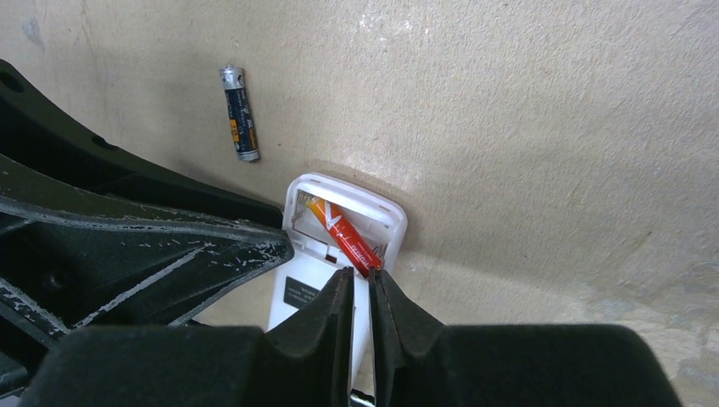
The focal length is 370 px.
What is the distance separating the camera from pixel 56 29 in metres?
0.204

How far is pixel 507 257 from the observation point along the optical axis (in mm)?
150

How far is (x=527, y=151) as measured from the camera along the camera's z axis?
13.2cm

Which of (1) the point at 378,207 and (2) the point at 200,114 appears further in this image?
(2) the point at 200,114

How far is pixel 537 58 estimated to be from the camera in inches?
4.72

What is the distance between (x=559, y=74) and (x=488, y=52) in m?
0.024

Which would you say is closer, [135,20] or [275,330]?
[275,330]

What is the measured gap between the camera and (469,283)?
0.162 metres

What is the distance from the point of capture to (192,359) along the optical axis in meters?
0.032

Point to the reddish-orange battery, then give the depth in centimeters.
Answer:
[343, 236], 15.8 centimeters

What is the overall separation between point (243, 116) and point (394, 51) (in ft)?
0.244

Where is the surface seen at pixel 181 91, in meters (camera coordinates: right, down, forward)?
(-0.093, -0.059, 0.185)

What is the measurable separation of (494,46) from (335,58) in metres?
0.061

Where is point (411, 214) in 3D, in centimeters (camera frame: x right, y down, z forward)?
(2.0, 0.3, 16.0)

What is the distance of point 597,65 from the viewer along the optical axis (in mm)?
114

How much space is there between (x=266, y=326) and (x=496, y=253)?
0.151 meters

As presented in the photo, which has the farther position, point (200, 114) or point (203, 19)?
point (200, 114)

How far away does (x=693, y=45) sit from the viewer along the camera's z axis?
4.10 inches
